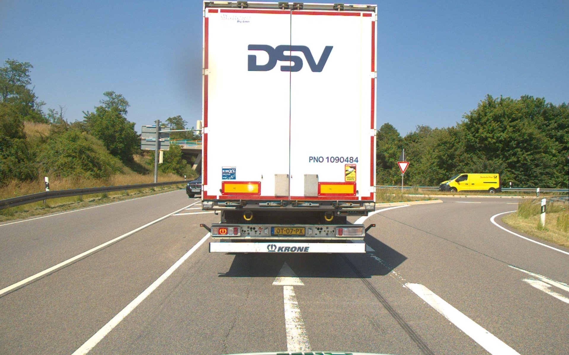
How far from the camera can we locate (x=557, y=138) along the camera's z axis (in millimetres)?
53925

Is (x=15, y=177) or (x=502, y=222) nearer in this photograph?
(x=502, y=222)

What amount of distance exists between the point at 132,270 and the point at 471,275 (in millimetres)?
5383

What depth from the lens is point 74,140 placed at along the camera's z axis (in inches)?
1393

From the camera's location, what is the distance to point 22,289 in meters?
6.37

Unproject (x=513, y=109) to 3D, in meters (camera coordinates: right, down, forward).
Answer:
(24.14, -6.75, 51.46)

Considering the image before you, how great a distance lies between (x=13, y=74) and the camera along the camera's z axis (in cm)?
7862

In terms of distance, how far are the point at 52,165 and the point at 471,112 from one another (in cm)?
4204

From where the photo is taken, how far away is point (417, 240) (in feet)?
38.2

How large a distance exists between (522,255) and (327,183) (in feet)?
17.9

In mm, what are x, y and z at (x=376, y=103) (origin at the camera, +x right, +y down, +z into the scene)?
(1285, -993, 7027)

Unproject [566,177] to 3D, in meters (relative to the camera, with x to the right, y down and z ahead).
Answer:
(29.34, 0.32, 50.68)

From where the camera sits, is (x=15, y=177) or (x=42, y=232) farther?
(x=15, y=177)

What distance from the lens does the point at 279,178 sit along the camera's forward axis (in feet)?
23.9

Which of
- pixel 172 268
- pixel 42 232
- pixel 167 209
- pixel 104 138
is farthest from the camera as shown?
pixel 104 138

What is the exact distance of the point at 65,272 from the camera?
7.53 m

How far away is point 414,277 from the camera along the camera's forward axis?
735cm

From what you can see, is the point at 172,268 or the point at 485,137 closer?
the point at 172,268

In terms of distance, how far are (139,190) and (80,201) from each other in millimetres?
11949

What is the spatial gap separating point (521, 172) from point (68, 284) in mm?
52310

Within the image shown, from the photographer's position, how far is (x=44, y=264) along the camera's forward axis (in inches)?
320

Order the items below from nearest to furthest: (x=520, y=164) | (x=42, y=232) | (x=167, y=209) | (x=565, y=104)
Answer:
(x=42, y=232)
(x=167, y=209)
(x=520, y=164)
(x=565, y=104)

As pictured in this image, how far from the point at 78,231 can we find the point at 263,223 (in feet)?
19.1
